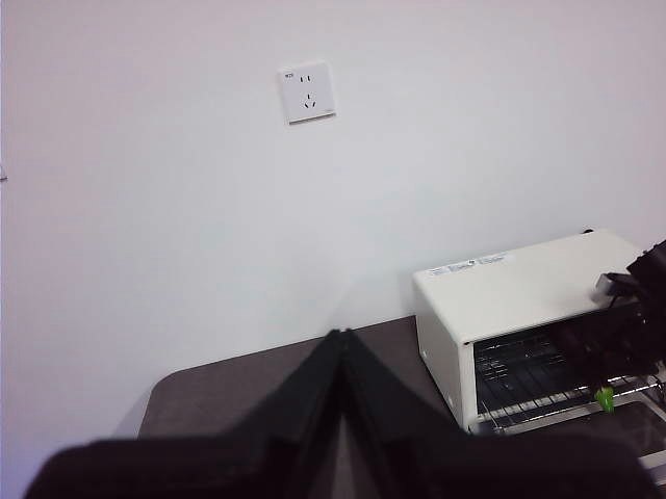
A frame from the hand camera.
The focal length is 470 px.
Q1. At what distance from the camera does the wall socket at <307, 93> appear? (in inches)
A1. 32.7

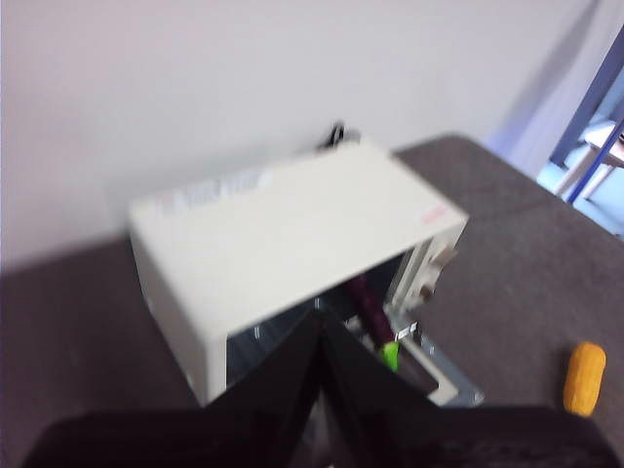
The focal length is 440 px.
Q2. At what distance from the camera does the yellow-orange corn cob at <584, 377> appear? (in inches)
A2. 24.1

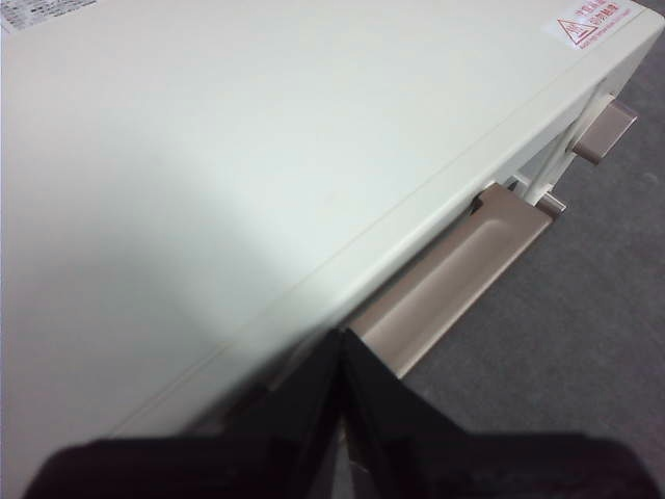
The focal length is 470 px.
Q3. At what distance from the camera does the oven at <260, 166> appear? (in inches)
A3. 6.3

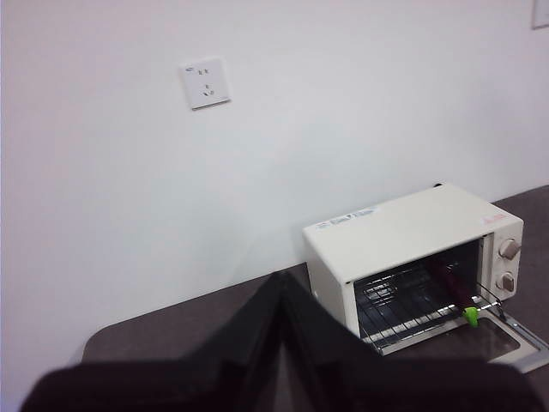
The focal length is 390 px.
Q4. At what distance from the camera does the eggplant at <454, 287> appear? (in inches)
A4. 27.7

